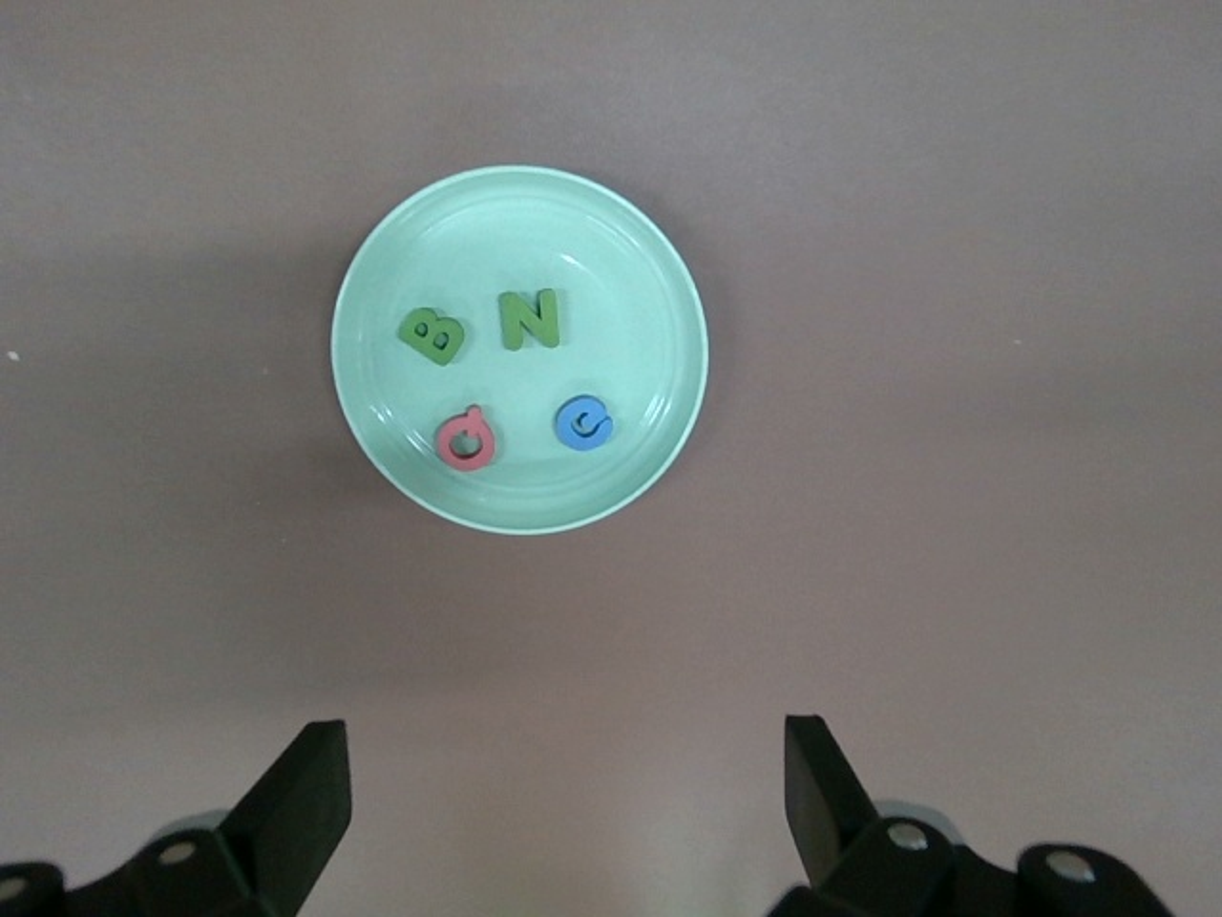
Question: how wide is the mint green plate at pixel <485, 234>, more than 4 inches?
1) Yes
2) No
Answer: 1

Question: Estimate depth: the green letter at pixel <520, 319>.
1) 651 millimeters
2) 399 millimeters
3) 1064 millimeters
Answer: 2

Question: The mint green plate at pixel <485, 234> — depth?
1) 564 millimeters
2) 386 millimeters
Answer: 2

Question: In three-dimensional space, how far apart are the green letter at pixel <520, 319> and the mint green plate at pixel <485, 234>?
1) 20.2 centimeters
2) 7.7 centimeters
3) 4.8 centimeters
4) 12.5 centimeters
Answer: 3

